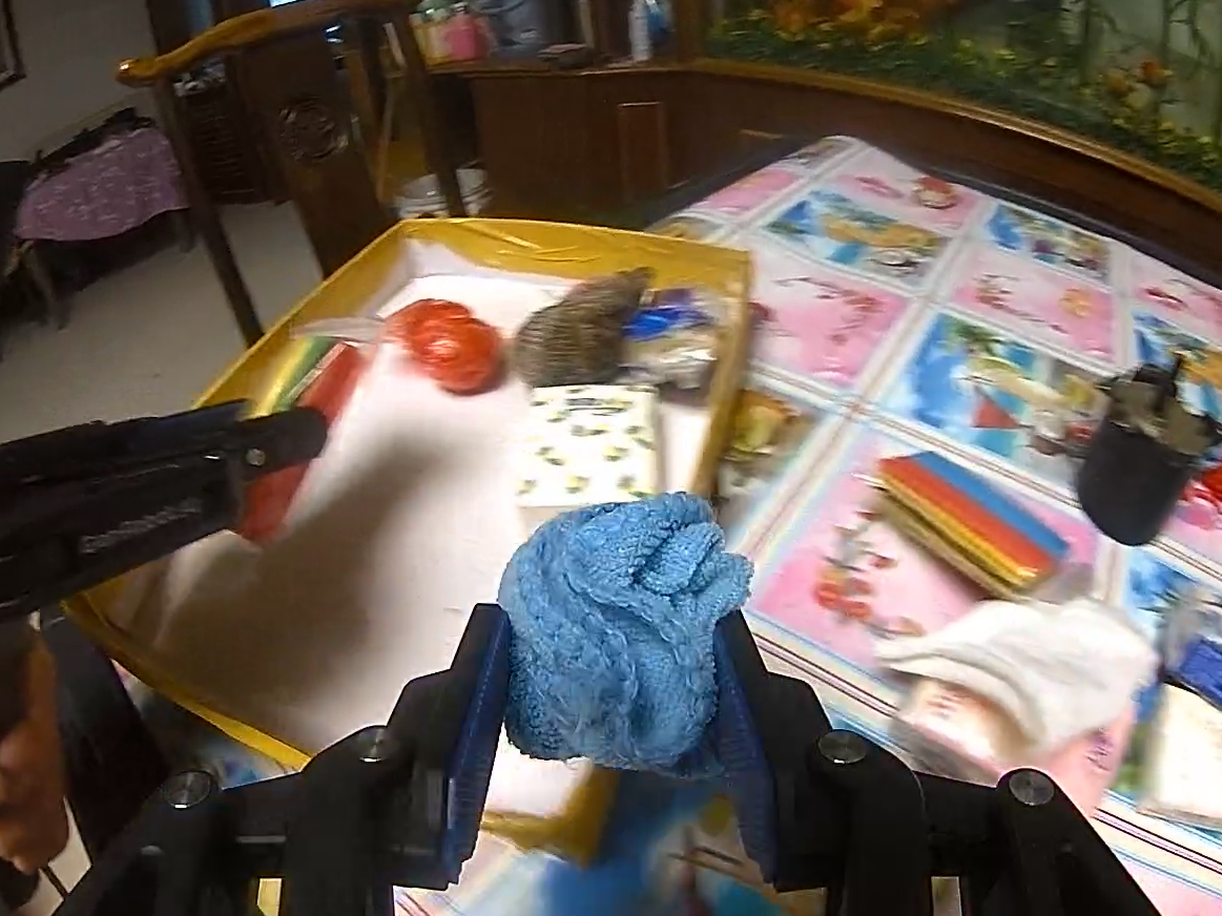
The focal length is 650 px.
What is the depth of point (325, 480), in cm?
28.8
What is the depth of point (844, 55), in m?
1.130
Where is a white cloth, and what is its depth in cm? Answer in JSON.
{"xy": [1022, 664], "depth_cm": 15.1}
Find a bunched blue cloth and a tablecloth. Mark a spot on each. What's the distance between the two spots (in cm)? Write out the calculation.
Bunched blue cloth: pixel (623, 632), depth ≈ 10.1 cm
Tablecloth: pixel (959, 296), depth ≈ 39.4 cm
Offset in the image plane ≈ 28.5 cm
Depth offset = 39.4 - 10.1 = 29.3 cm
Straight-line distance = sqrt(offset in the image plane^2 + depth offset^2) = sqrt(28.5^2 + 29.3^2) = 40.9 cm
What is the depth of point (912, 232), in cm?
47.6
